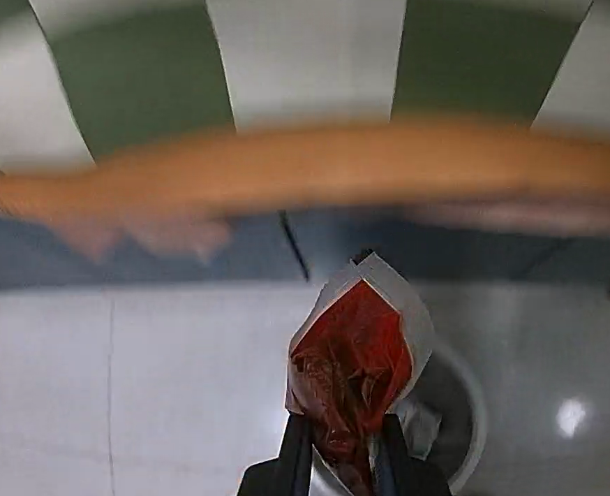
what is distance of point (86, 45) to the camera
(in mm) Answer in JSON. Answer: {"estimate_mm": 163}
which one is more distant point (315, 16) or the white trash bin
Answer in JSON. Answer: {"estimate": "white trash bin"}
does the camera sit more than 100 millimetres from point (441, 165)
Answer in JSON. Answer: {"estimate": true}
